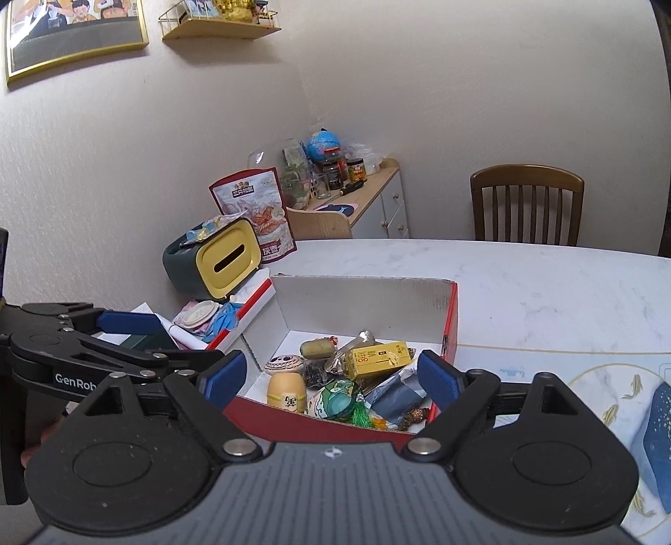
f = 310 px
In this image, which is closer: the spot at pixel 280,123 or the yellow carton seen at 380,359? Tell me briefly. Closer: the yellow carton seen at 380,359
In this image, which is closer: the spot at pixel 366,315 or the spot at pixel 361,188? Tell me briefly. Closer: the spot at pixel 366,315
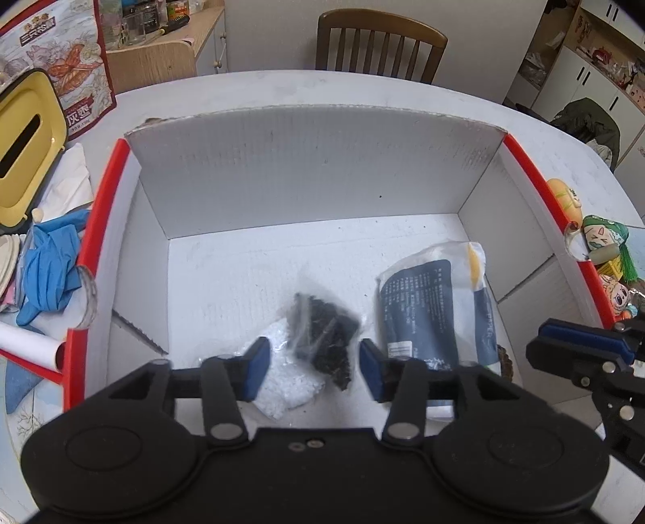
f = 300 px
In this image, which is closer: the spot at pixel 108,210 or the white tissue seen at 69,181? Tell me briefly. Closer: the spot at pixel 108,210
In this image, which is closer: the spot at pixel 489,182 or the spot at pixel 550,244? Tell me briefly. Closer: the spot at pixel 550,244
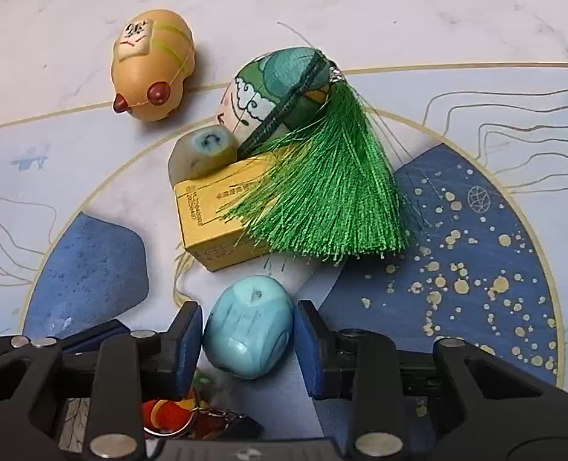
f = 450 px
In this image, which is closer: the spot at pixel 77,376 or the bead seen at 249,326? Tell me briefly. Closer: the spot at pixel 77,376
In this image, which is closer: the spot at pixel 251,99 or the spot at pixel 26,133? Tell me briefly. Closer: the spot at pixel 251,99
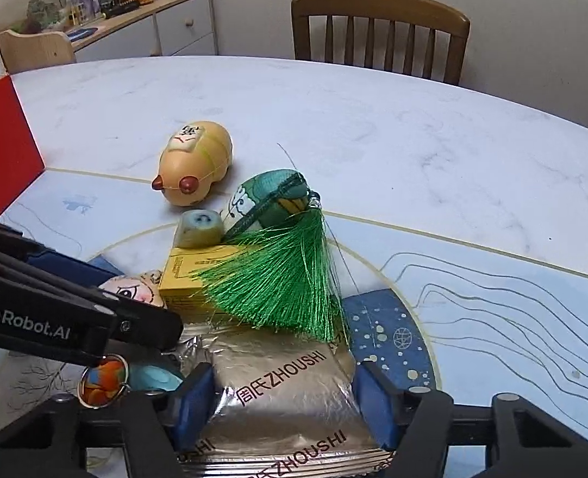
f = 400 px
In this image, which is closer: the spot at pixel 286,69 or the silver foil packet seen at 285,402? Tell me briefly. Closer: the silver foil packet seen at 285,402
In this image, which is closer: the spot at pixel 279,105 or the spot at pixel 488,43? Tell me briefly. Closer: the spot at pixel 279,105
